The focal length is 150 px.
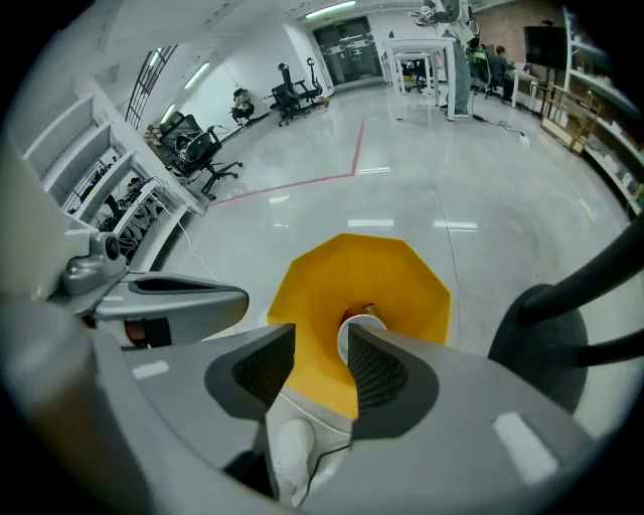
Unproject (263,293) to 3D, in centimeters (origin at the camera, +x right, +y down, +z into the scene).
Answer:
(-24.2, 16.4, 56.9)

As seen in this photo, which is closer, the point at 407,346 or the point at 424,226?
the point at 407,346

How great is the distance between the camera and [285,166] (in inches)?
46.10

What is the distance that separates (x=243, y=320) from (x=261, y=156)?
6.248 ft

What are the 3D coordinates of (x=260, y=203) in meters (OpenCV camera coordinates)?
(-0.429, -0.323, 0.952)

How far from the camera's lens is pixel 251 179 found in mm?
1289

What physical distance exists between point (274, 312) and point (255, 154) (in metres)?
2.40

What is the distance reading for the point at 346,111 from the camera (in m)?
1.78

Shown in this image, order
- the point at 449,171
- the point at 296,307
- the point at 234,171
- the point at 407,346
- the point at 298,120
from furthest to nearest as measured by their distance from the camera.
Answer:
the point at 298,120, the point at 234,171, the point at 449,171, the point at 296,307, the point at 407,346

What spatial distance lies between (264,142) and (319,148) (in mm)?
1674

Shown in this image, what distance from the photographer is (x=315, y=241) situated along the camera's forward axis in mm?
619

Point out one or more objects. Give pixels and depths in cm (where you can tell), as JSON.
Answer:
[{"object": "cup", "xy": [344, 338]}, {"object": "bin", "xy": [398, 272], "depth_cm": 23.1}]

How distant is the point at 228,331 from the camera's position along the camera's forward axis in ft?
1.71

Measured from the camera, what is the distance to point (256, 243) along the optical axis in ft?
2.43

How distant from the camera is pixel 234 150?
228.3cm

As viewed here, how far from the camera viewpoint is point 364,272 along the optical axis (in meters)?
0.28

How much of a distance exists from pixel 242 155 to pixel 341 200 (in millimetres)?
2552

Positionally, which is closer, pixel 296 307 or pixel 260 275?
pixel 296 307
